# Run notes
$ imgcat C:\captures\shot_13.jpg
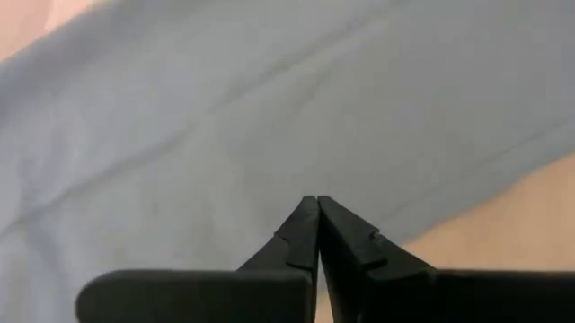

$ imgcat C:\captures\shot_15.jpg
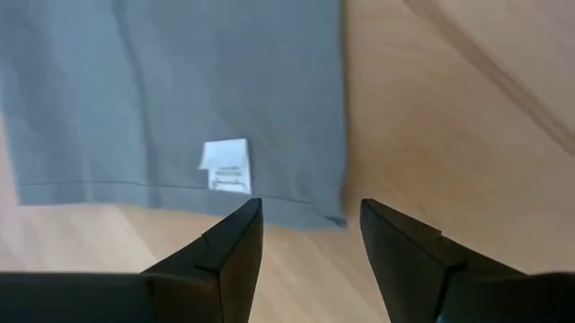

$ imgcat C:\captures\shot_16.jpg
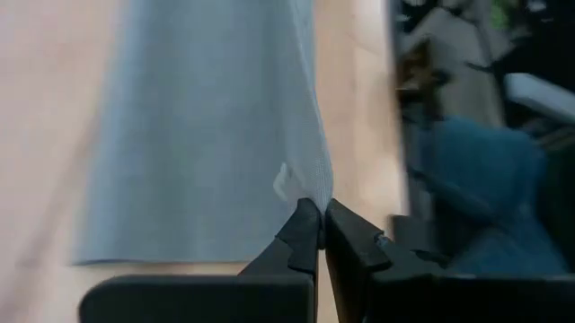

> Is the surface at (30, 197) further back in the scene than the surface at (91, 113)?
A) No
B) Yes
A) No
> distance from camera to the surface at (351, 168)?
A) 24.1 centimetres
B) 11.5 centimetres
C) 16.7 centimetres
A) 24.1 centimetres
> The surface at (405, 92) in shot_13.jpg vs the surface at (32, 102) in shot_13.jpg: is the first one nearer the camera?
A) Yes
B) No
A) Yes
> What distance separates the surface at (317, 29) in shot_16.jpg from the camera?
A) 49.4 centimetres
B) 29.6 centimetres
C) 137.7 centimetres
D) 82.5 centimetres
B) 29.6 centimetres
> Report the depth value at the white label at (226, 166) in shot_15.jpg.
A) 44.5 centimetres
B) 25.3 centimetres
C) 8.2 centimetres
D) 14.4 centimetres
D) 14.4 centimetres
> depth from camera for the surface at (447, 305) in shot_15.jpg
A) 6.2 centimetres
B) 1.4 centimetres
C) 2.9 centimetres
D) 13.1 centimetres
A) 6.2 centimetres
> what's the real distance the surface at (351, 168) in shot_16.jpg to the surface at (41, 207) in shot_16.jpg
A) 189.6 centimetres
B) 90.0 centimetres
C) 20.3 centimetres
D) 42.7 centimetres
C) 20.3 centimetres
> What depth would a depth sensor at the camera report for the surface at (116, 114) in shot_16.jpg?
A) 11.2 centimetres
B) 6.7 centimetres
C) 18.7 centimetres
C) 18.7 centimetres
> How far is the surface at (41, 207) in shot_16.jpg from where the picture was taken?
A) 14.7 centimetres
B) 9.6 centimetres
A) 14.7 centimetres
